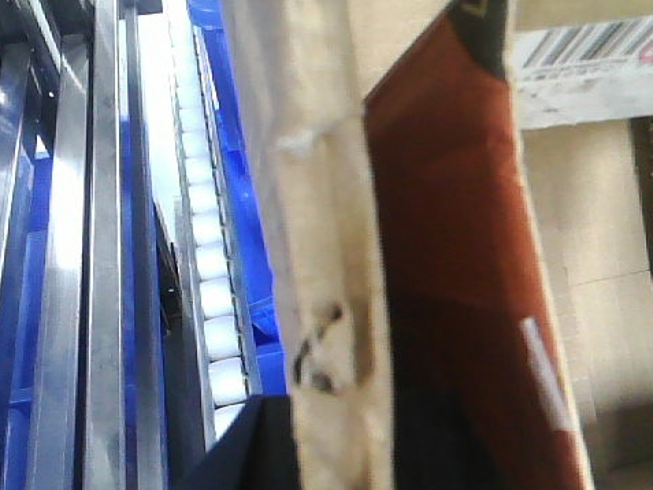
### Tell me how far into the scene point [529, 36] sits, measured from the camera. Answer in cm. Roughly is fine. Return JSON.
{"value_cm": 15}

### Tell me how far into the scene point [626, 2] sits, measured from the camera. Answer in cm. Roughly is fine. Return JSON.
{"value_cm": 14}

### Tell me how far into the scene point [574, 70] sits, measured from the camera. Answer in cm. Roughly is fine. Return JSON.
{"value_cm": 18}

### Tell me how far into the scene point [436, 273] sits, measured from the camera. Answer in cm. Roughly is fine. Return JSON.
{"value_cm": 12}

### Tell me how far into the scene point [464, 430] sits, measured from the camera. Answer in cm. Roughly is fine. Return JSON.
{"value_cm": 9}

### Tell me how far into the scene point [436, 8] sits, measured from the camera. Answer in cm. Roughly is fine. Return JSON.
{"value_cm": 18}

